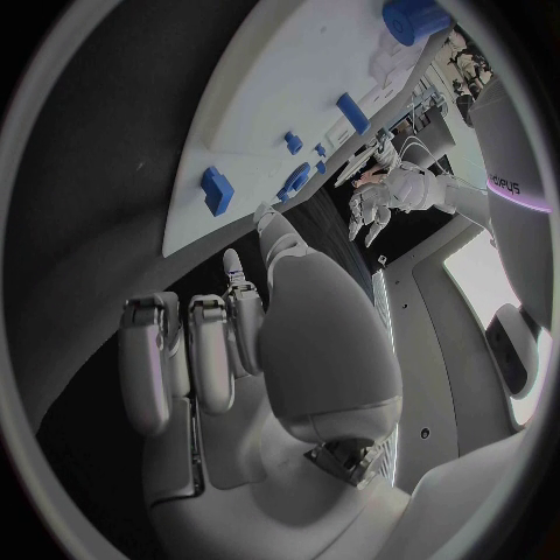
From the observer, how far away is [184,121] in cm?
6.3

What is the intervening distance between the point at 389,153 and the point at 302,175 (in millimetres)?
1614

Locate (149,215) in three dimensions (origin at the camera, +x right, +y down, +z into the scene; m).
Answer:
(-0.095, -0.039, 0.093)

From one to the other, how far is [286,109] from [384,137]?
150.3 cm

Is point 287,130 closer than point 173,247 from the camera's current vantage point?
Yes

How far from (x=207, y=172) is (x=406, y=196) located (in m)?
0.427

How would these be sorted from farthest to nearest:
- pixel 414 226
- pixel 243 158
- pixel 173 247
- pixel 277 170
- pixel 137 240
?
pixel 414 226, pixel 277 170, pixel 173 247, pixel 243 158, pixel 137 240

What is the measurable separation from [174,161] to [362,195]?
0.405 meters

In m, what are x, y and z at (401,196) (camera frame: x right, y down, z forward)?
(0.308, -0.162, 0.291)

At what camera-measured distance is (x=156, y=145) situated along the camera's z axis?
60 mm

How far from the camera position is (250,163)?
0.140 m

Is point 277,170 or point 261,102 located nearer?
point 261,102

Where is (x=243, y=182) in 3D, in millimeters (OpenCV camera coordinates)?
(-36, -87, 162)

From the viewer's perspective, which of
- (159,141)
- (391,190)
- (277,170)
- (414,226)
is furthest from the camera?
(414,226)

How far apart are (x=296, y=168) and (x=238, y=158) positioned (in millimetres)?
170

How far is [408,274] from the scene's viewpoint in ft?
7.131

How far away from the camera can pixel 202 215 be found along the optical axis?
0.504 feet

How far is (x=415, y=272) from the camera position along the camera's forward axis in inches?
79.78

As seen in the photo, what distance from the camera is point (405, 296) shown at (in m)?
1.982

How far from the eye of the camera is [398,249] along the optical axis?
260.2 centimetres

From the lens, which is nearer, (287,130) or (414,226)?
(287,130)

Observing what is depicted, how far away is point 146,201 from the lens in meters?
0.082
